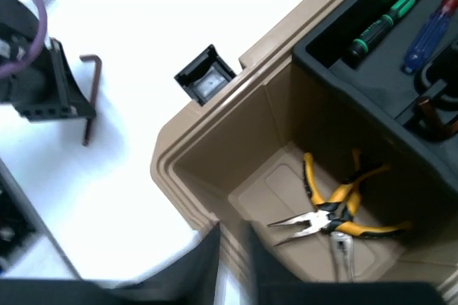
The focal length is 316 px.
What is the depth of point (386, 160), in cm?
37.0
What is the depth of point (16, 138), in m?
0.52
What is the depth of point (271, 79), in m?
0.27
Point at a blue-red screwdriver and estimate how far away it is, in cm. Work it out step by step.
Location: (430, 34)
Opposite edges: (422, 27), (441, 39)
Span in the image = √((441 − 422)² + (39 − 27)²) = 22 px
True span ≈ 2.0 cm
Depth = focal length × true span ÷ span in the image = 316 × 2.0 ÷ 22 = 28.7 cm
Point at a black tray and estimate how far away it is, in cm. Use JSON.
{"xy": [367, 83], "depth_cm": 28.4}
